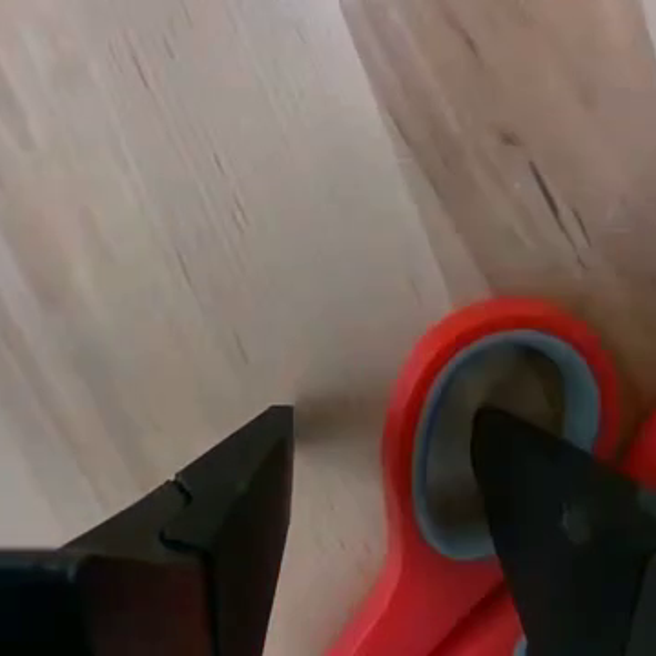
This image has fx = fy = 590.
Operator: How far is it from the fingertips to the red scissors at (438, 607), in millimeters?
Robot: Approx. 33 millimeters
